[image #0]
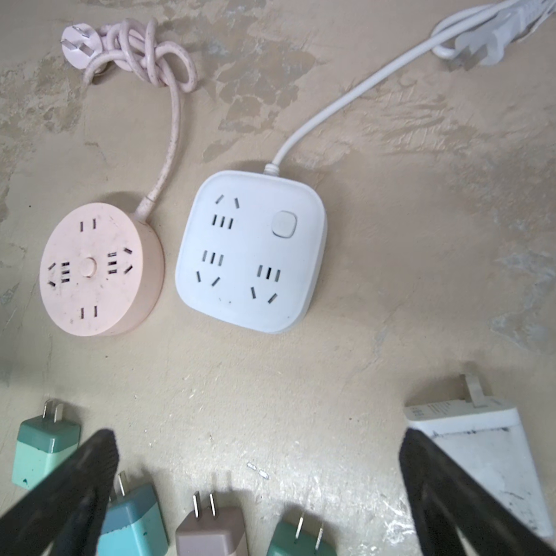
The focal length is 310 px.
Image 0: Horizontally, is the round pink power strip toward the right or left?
left
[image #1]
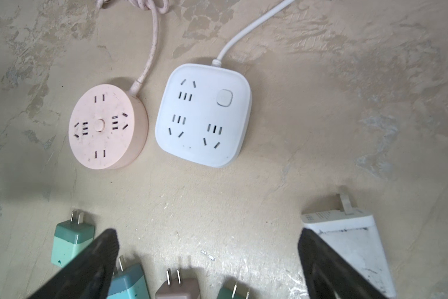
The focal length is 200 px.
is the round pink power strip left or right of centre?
left
